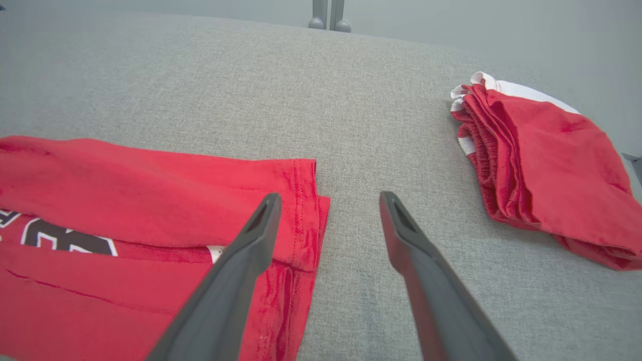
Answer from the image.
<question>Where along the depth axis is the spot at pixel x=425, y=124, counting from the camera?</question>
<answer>25.5 cm or so.</answer>
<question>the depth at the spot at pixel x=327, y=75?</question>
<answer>The depth is 28.7 cm.</answer>
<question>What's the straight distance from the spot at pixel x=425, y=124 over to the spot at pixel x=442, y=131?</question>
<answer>~1.8 cm</answer>
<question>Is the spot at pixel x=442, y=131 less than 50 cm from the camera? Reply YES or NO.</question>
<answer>YES.</answer>
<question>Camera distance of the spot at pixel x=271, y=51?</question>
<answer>I'd estimate 31.0 cm.</answer>
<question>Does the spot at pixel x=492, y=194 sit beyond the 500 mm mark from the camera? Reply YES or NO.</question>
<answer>NO.</answer>
